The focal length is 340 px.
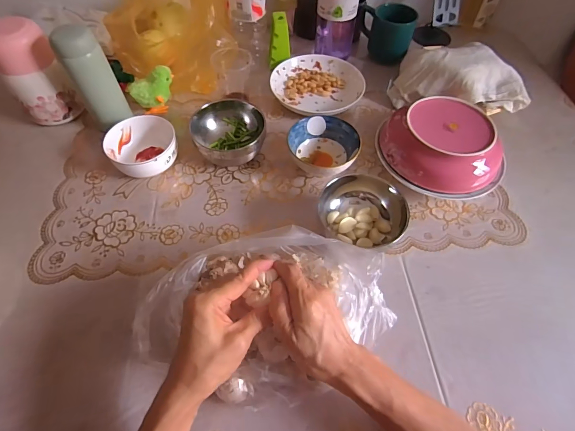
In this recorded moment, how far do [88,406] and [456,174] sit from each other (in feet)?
1.82

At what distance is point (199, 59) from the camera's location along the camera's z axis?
0.61m

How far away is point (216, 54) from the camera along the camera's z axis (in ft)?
1.90

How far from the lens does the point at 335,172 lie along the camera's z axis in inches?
19.64

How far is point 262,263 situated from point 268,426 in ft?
0.58

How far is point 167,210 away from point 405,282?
0.36m

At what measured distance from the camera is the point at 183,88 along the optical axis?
659 mm

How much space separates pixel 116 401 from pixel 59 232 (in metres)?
0.26

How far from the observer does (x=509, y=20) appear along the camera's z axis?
4.231 ft

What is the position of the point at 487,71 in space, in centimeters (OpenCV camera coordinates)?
(34.8, -25.2, 58.4)

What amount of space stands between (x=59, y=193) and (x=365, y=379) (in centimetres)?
51.0

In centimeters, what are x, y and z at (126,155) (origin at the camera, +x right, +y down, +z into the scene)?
(-26.7, -9.9, 55.5)

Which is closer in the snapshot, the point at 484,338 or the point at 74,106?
the point at 484,338

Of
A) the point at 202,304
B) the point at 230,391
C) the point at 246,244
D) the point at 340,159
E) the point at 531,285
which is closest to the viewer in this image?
the point at 202,304

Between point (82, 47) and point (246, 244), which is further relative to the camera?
point (82, 47)

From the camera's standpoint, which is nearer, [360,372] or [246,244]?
[360,372]

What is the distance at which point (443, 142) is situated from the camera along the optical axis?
492 mm

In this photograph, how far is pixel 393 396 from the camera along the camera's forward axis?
0.998ft

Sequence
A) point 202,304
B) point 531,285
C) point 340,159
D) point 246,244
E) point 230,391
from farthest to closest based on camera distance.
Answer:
point 340,159
point 531,285
point 246,244
point 230,391
point 202,304

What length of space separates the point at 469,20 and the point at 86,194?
0.90 meters

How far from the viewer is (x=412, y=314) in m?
0.42

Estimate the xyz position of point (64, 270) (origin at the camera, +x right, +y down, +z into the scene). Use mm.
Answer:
(-297, 73, 447)

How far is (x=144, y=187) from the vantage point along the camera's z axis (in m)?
0.53
